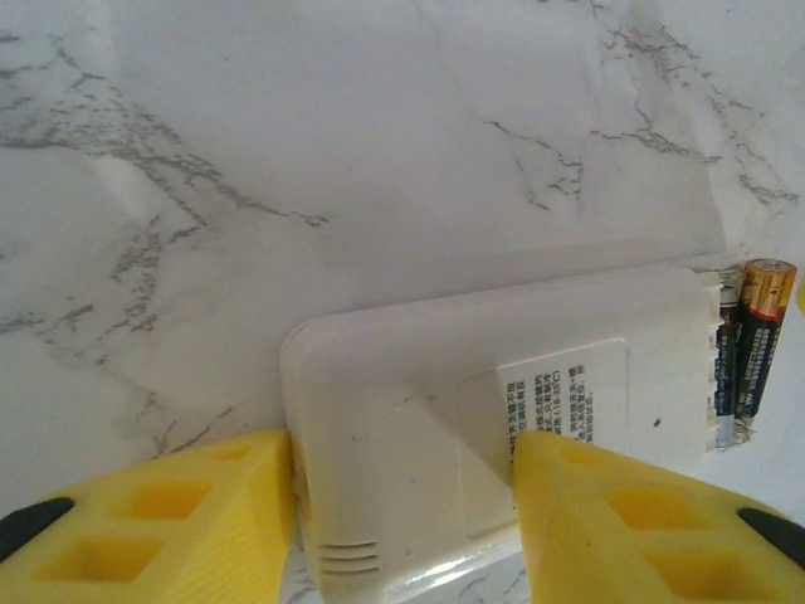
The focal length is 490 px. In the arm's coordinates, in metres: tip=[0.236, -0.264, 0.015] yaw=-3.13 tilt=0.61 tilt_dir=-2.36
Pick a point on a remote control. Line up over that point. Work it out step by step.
Remote control: at (415, 415)
Going straight down, the gripper lands at: (405, 453)
Gap right in the picture ≈ -0.003 m
Gap up in the picture ≈ 0.011 m
Picture right, in the arm's axes = (cos(yaw), sin(yaw)) = (cos(-3.13), sin(-3.13)) = (-1.000, -0.012)
Picture up, in the arm's axes = (-sin(yaw), cos(yaw)) = (0.012, -1.000)
Move = gap right × picture right + gap up × picture up = -0.003 × (-1.000, -0.012) + 0.011 × (0.012, -1.000) = (0.003, -0.011) m
Target = tip + move = (0.236, -0.264) + (0.003, -0.011) = (0.239, -0.275) m
Distance to move = √(0.003² + (-0.011)²) = 0.011 m
Lined up before moving (within 0.02 m)? 0.011 < 0.02, so yes
